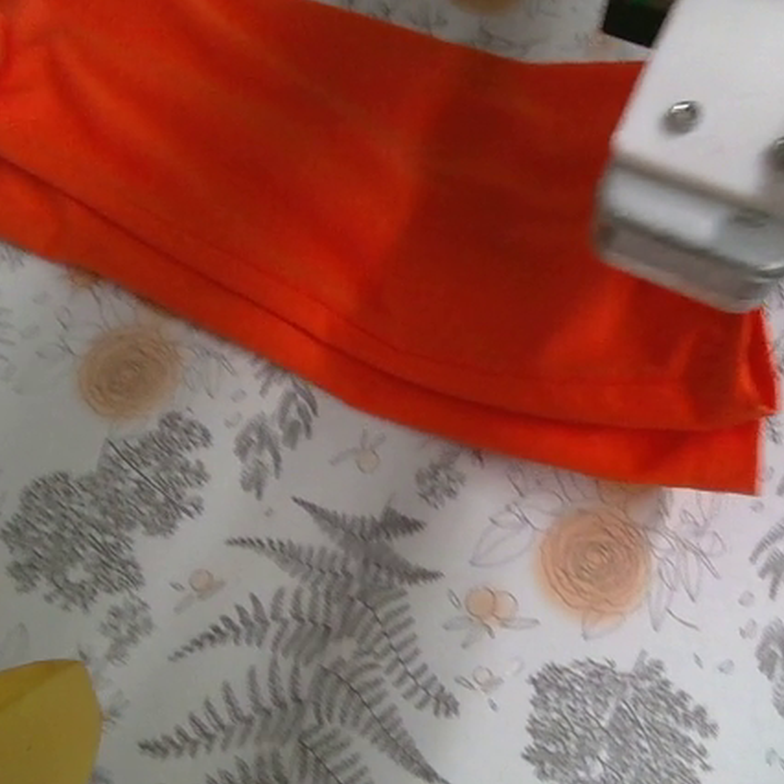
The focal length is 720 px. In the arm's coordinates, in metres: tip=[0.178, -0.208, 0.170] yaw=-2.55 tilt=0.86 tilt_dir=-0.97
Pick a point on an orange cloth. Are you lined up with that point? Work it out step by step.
Orange cloth: at (354, 194)
Going straight down, the gripper lands at: (458, 716)
Error right in the picture: about -0.038 m
Error up in the picture: about 0.201 m
Picture right, in the arm's axes = (cos(yaw), sin(yaw)) = (cos(-2.55), sin(-2.55)) = (-0.830, -0.558)
Picture up, in the arm's axes = (-sin(yaw), cos(yaw)) = (0.558, -0.830)
Move = error right * picture right + error up * picture up = -0.038 * (-0.830, -0.558) + 0.201 * (0.558, -0.830) = (0.144, -0.146) m
New position = tip + move = (0.178, -0.208) + (0.144, -0.146) = (0.322, -0.354) m
Distance to move = sqrt(0.144^2 + (-0.146)^2) = 0.205 m
Lined up (within 0.02 m)? 0.205 >= 0.02, so no
